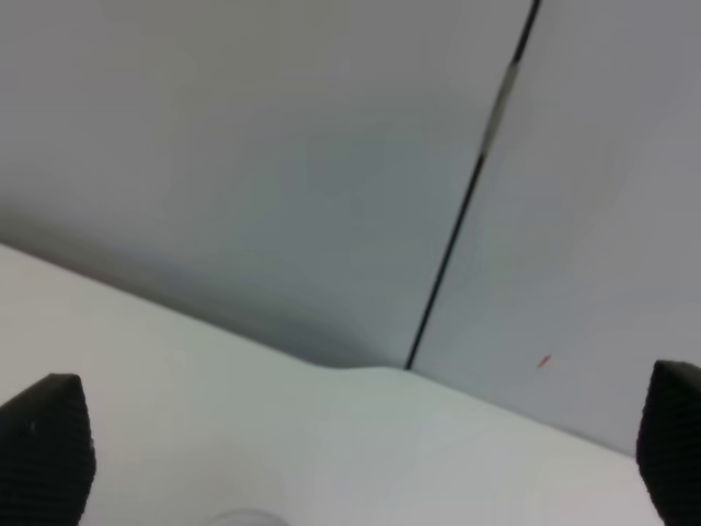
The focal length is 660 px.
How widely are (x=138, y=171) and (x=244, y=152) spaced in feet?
0.285

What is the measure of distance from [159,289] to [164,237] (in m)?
0.056

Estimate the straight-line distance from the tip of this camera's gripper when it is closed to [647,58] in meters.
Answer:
0.272

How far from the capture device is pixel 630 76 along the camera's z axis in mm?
323

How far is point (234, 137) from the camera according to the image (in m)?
0.418

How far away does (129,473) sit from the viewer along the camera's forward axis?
0.331m

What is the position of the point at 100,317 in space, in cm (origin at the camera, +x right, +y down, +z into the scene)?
(-15.9, 3.2, 42.7)

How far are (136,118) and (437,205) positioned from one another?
204 millimetres

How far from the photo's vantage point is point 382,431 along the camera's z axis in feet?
1.281

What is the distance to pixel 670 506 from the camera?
0.368ft

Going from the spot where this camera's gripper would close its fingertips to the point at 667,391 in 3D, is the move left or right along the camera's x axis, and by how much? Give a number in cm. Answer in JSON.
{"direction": "right", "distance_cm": 4.9}

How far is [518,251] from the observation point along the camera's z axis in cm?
39.8

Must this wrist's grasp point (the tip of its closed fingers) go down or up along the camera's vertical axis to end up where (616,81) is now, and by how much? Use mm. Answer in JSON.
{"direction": "up", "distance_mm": 121}

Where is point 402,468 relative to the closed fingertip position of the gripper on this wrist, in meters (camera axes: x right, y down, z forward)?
(0.026, 0.082, 0.250)

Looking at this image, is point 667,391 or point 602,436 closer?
point 667,391

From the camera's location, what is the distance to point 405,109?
0.369 metres

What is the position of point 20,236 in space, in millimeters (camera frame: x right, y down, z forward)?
(-263, -25, 534)

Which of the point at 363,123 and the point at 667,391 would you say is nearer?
the point at 667,391

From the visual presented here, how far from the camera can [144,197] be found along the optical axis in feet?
1.548

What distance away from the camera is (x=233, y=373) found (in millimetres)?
407

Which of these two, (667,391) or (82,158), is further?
(82,158)

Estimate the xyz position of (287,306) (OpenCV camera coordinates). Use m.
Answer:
(-0.046, 0.029, 0.495)

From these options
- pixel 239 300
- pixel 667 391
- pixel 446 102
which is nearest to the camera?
pixel 667 391

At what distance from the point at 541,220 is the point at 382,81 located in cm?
12.1

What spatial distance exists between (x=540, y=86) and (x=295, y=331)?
0.261m

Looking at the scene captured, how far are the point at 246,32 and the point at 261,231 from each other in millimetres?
136

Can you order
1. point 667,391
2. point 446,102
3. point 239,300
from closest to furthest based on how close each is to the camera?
point 667,391 < point 446,102 < point 239,300
